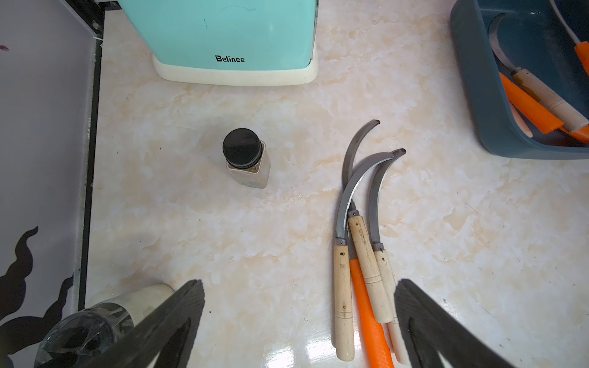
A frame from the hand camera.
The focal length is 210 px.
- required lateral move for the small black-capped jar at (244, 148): left
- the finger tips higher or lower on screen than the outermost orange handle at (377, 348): higher
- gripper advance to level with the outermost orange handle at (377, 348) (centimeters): 7.5
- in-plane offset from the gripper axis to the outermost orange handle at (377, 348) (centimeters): 10.0 to the right; 20.6 down
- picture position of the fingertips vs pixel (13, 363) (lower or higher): higher
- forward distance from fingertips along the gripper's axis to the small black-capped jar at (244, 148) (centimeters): 15.3
